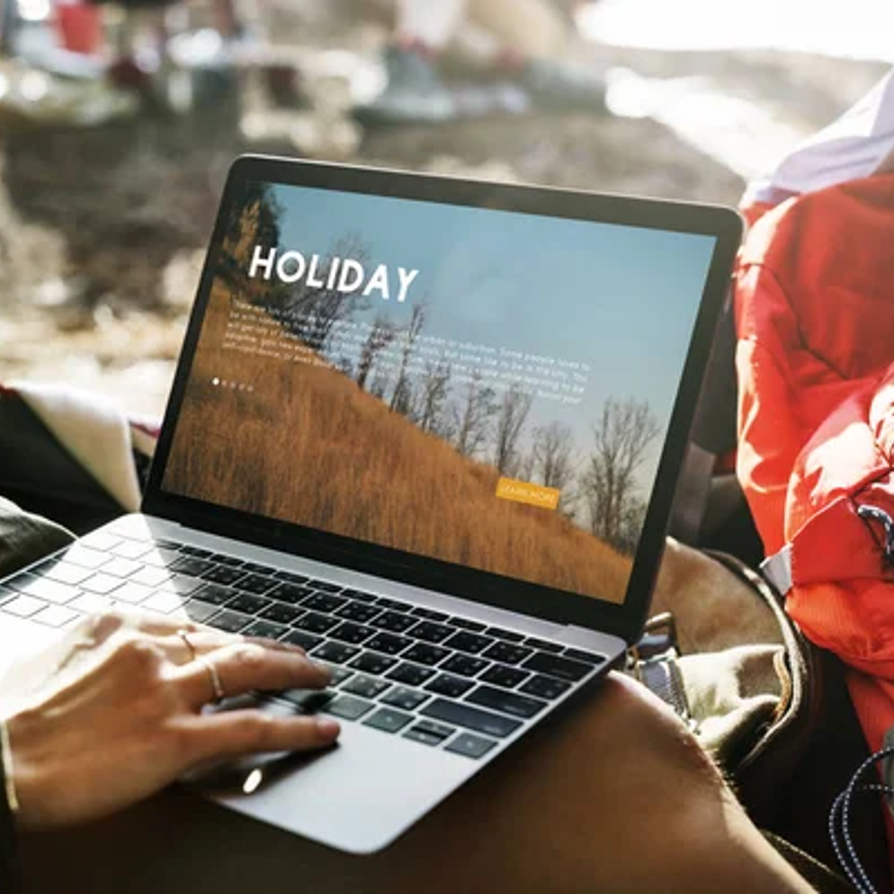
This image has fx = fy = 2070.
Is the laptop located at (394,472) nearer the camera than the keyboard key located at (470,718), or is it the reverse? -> keyboard key
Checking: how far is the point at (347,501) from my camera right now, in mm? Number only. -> 882
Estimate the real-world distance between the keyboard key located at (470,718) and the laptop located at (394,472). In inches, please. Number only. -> 5.7
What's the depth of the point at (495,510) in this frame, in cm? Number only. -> 85.1
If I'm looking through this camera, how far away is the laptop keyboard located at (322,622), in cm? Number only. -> 83.0
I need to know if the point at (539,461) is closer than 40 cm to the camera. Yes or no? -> No
